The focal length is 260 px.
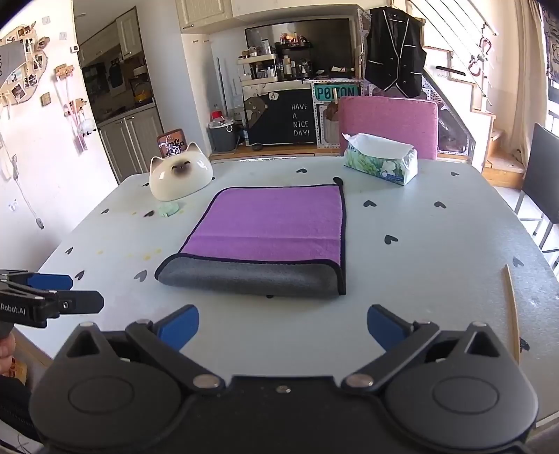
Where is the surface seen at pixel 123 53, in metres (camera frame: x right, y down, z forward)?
(-1.536, -1.799, 1.609)

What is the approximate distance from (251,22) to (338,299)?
2397 millimetres

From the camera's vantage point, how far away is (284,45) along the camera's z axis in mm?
1635

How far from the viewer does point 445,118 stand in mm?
1628

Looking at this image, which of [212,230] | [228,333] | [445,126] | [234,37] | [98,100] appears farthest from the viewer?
[98,100]

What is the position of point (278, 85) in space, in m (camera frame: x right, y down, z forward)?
(-0.057, -1.266, 1.825)

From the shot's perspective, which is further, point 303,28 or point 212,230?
point 303,28

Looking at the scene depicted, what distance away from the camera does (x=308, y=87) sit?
1.762m

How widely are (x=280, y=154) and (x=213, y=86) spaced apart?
1.016m

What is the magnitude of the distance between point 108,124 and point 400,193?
2.962 meters

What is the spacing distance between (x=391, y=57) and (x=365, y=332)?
6.236 feet

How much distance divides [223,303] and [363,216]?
0.970ft

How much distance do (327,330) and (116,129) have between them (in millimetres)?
2961

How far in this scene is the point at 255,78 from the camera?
1834 mm

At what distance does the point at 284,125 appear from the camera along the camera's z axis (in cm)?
203.3

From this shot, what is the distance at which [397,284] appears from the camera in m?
0.339

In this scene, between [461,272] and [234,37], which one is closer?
[461,272]

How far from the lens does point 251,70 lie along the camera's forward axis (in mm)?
1821

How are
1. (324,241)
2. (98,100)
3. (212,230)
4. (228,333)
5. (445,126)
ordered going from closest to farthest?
(228,333), (324,241), (212,230), (445,126), (98,100)

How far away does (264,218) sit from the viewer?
494mm

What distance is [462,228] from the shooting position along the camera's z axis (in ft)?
1.340

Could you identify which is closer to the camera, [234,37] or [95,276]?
[95,276]

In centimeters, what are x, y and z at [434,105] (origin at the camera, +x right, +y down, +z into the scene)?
(107.3, -98.4, 145.5)
